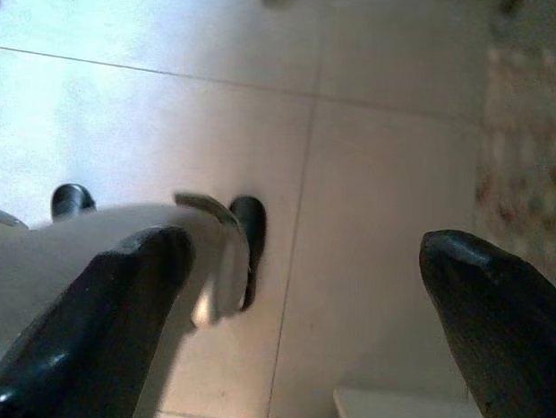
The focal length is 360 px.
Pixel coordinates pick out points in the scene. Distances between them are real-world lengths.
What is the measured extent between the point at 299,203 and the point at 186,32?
13.83 inches

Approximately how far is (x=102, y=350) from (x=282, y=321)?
589 mm

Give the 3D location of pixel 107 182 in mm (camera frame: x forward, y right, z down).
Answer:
(612, -292, -45)

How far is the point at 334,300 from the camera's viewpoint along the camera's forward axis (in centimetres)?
62.3

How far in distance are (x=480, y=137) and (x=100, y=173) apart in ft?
2.18

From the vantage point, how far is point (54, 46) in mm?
599

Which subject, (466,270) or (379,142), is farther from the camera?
(379,142)

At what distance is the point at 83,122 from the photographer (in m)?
0.61

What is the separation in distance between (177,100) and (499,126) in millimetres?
563

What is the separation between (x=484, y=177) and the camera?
24.70 inches

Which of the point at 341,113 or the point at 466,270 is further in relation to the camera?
the point at 341,113

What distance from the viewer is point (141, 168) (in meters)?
0.61

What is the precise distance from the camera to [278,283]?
622mm

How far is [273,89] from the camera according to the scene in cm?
61.3

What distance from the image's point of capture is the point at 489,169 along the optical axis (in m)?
0.63

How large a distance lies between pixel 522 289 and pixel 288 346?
23.64 inches

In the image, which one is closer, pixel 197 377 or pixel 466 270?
pixel 466 270

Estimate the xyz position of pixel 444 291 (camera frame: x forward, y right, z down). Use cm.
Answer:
(8.8, 4.1, 2.1)

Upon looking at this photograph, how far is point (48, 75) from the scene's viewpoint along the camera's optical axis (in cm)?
60.1

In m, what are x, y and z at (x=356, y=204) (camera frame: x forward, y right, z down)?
(0.621, 0.137, -0.006)

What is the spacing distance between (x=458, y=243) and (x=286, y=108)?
1.838 feet
